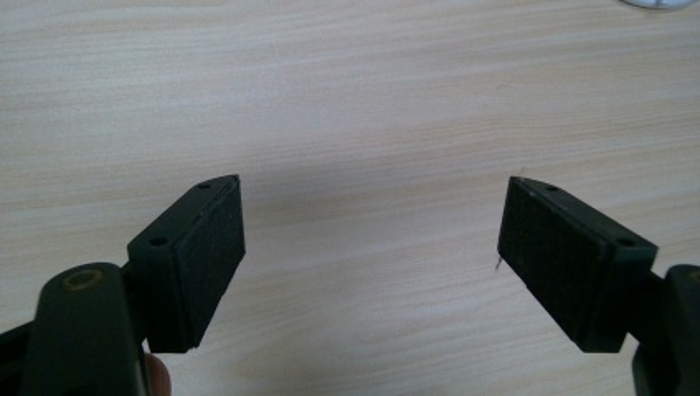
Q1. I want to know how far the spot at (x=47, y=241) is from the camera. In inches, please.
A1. about 5.5 inches

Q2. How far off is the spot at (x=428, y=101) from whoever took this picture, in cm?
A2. about 18.0 centimetres

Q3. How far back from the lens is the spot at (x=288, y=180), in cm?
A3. about 16.2 centimetres

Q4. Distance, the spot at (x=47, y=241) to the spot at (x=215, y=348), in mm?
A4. about 79 millimetres

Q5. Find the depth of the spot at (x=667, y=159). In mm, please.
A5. about 206 millimetres

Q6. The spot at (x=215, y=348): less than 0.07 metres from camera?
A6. no

